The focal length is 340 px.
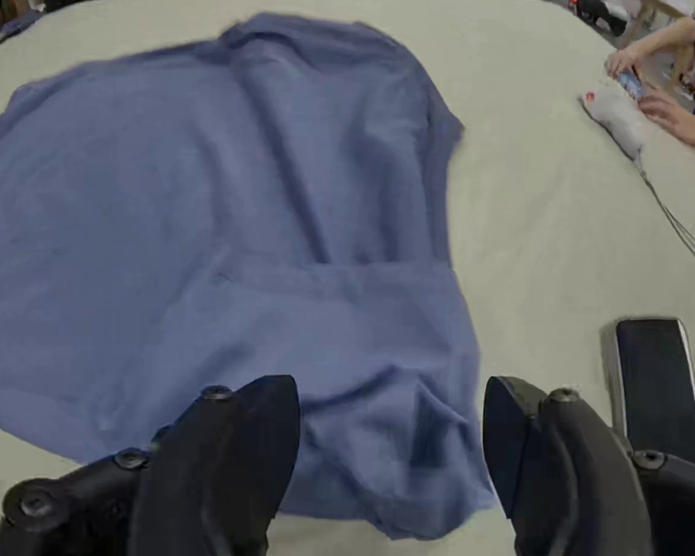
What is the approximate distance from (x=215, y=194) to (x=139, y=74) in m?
0.269

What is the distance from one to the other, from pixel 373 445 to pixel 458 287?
95 millimetres

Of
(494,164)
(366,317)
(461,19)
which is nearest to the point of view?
(366,317)

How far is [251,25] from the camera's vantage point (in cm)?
31.2

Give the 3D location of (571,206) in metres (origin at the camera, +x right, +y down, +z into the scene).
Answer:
(0.191, -0.057, 0.244)

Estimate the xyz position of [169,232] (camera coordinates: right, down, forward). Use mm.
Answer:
(-132, -30, 230)

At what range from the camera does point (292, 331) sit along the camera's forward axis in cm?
18.9

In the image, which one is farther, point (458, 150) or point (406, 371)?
point (458, 150)

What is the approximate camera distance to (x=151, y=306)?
202mm

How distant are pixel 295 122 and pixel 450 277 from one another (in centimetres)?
18.4

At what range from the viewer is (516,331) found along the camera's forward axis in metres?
0.195

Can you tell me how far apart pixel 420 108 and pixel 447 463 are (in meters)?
0.288

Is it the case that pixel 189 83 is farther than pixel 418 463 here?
Yes

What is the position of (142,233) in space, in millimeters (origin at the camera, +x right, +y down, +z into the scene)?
(-156, -29, 230)

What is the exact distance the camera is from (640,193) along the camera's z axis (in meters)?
0.254

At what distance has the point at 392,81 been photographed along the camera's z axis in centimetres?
31.1

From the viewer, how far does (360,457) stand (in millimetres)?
155

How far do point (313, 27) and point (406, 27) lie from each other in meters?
0.194

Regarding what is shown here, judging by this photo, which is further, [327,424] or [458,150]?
[458,150]

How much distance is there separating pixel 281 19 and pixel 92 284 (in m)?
0.335

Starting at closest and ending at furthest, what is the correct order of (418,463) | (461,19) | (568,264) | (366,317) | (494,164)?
(418,463), (366,317), (568,264), (494,164), (461,19)

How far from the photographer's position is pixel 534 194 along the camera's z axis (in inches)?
9.83

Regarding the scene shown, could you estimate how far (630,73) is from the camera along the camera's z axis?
1.291 feet
